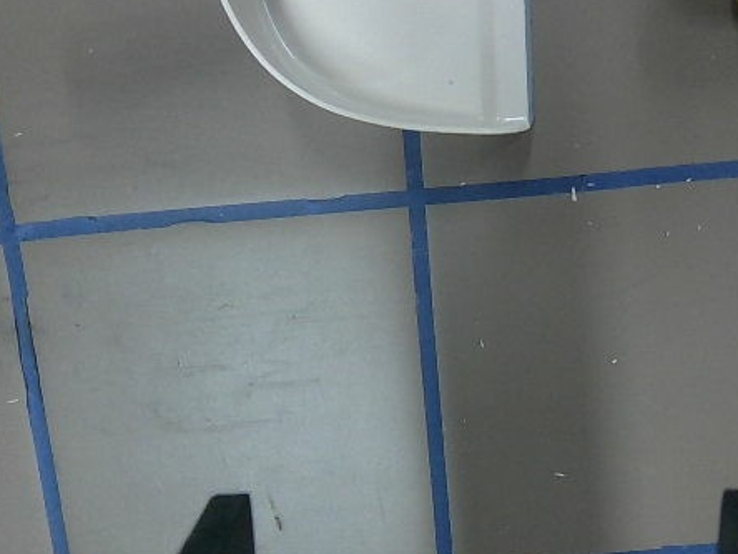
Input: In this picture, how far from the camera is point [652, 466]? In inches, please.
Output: around 18 in
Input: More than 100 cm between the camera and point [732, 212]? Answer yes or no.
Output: no
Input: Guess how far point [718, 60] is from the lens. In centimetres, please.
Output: around 43 cm
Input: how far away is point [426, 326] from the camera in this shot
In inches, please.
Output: around 18 in
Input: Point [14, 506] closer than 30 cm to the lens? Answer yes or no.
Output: no
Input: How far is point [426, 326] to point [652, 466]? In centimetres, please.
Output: around 17 cm
